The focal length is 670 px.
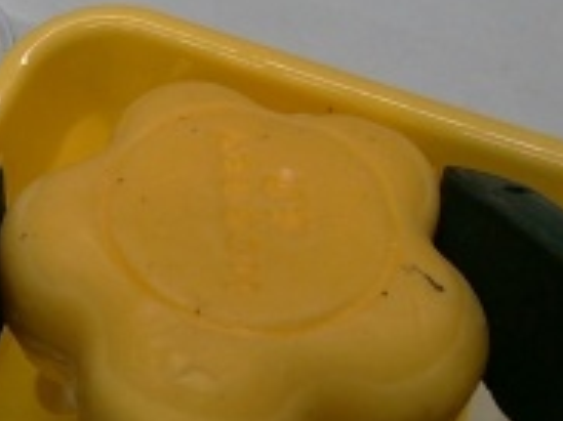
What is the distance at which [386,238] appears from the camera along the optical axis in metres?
0.079

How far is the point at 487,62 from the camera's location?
0.534ft

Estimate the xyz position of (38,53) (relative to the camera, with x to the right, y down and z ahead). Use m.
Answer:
(-0.042, -0.027, 0.110)

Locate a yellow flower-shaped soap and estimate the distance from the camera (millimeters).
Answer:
[241,281], 86 millimeters

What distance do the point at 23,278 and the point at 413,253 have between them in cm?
4.5

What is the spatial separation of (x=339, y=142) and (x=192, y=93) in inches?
0.80

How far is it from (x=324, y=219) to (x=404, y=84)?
8.8 centimetres

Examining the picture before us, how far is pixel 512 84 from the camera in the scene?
0.527 feet

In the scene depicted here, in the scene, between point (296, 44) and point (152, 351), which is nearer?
point (152, 351)

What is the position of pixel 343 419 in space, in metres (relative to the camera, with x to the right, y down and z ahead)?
(0.007, 0.025, 0.085)

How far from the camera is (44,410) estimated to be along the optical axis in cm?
10.6

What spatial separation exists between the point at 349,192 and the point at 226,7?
0.097 meters

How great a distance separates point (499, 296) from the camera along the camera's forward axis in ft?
0.278

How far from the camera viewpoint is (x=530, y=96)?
0.160m

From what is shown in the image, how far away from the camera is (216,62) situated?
11.4 cm

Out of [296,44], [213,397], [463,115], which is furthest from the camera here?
[296,44]

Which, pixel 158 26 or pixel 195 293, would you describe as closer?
pixel 195 293

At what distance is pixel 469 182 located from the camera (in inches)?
3.82
